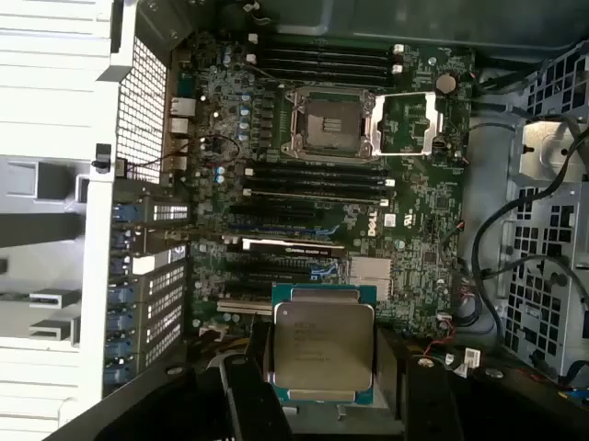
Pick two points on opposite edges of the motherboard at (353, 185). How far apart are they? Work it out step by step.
Real size ≈ 29.4 cm
Endpoints: (183, 183), (461, 187)
Size in the image = √((461 - 183)² + (187 - 183)²) = 278 px
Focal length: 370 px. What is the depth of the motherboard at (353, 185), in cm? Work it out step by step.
Distance from the camera = focal length × real size / size in the image = 370 × 29.4 / 278 = 39.1 cm
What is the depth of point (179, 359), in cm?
33.4
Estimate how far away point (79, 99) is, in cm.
40.5
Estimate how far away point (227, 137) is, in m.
0.38
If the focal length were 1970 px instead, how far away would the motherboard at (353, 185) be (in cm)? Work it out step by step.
Distance from the camera = focal length × real size / size in the image = 1970 × 29.4 / 278 = 208.3 cm
